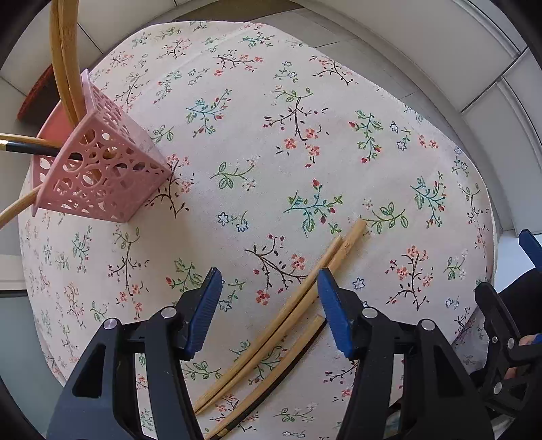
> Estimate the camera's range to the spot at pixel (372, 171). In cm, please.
15.2 cm
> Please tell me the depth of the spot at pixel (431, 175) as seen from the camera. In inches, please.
5.8 in
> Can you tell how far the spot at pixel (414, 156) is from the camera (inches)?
6.0 in
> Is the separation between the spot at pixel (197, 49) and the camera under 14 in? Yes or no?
yes
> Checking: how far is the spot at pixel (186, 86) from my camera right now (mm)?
174 mm
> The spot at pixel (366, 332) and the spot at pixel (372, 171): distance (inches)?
5.1 in
